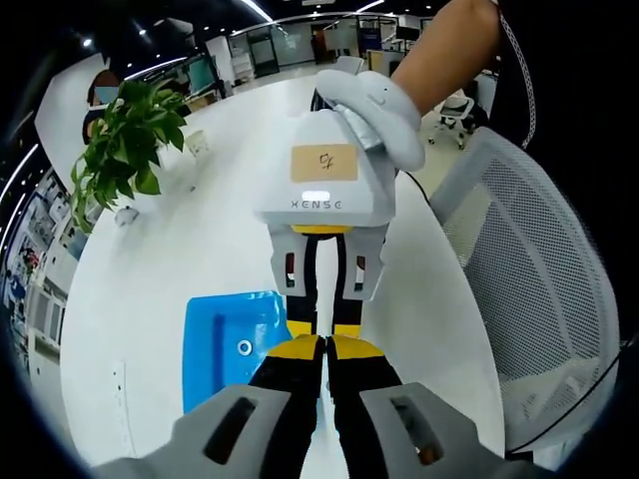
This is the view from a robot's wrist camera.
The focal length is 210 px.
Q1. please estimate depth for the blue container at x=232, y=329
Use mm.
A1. approx. 232 millimetres

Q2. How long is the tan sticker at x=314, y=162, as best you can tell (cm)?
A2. approx. 2.5 centimetres

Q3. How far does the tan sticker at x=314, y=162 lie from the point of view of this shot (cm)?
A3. approx. 7.7 centimetres

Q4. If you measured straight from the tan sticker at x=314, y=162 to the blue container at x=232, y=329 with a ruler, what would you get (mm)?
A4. approx. 240 millimetres

